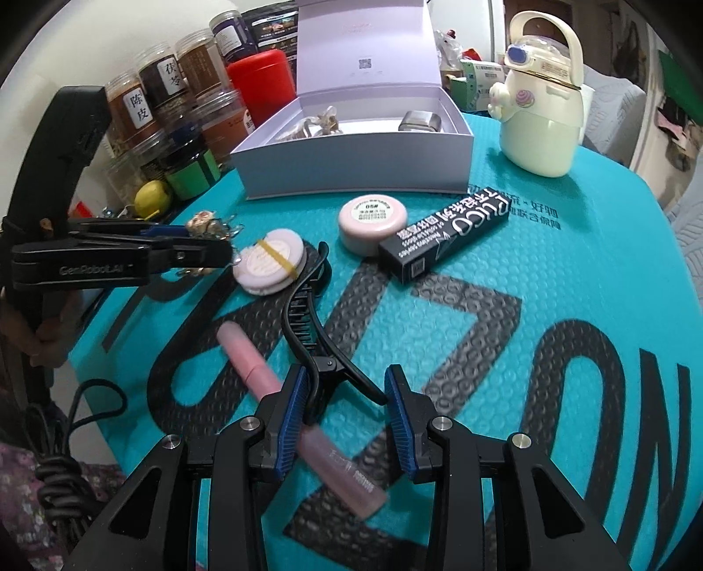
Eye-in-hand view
Q1. i need the depth for point <134, 178>
A1. about 29.6 centimeters

Q2. Tell me which of point <428, 507> and point <511, 108> sits nearer to the lens.
A2. point <428, 507>

Q3. Please compare point <447, 246> and point <394, 417> and say which is nearer to the camera.
A3. point <394, 417>

Q4. Estimate how far from the lens point <240, 99> is.
A4. about 27.5 centimeters

Q5. From this vantage point, how far off is point <510, 324>?
A5. about 13.7 centimeters

Q6. If you measured straight from point <394, 417> to point <428, 507> with a ruler, what would you get?
A6. about 5.4 centimeters

